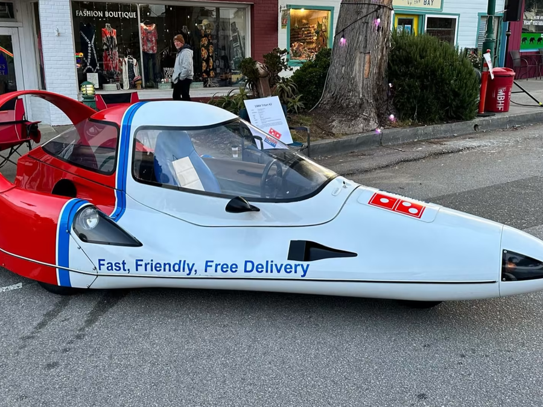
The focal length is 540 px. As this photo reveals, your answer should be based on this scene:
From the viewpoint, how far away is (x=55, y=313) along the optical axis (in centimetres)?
356

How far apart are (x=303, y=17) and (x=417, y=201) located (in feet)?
38.4

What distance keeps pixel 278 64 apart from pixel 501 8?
12110mm

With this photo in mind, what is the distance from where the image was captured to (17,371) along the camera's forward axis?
290 cm

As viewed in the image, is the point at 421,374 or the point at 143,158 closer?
the point at 421,374

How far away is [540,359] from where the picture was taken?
3.04m

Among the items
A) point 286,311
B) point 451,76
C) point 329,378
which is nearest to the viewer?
point 329,378

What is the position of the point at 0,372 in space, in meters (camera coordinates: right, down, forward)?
(-1.47, 0.92, 2.88)

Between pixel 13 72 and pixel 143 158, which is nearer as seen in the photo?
pixel 143 158

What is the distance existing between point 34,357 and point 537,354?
2.84 metres

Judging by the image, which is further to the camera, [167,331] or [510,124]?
[510,124]

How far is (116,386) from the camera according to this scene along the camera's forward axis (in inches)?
109

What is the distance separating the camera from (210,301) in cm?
368

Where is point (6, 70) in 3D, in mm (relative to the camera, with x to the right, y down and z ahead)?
(-5461, -2747, 10958)

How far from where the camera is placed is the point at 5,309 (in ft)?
11.8

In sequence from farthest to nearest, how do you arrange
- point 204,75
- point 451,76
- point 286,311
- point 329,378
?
point 204,75, point 451,76, point 286,311, point 329,378

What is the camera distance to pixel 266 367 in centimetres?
296

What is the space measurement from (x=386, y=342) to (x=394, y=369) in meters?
0.27

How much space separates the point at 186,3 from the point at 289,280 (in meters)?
10.4

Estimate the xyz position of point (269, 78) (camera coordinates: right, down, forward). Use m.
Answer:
(-0.04, -2.30, 9.99)

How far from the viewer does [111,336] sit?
129 inches

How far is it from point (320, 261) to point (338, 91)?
283 inches

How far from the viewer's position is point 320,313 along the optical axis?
3531mm
